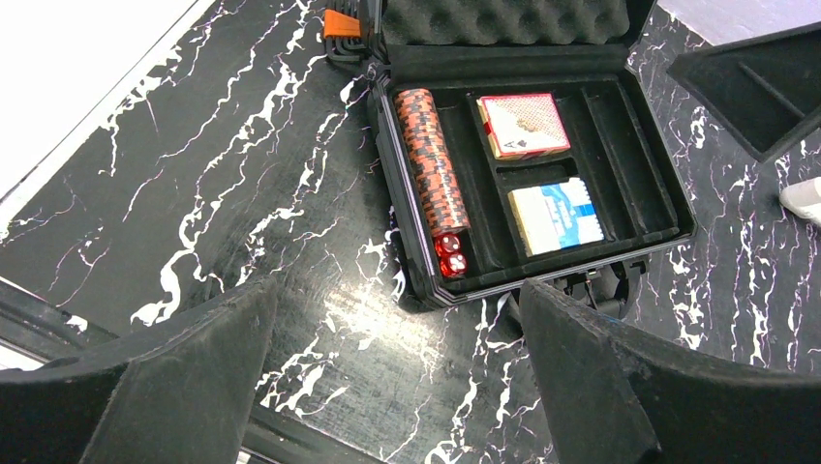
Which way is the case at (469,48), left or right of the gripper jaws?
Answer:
right
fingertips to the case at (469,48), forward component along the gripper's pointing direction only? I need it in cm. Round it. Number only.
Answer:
31
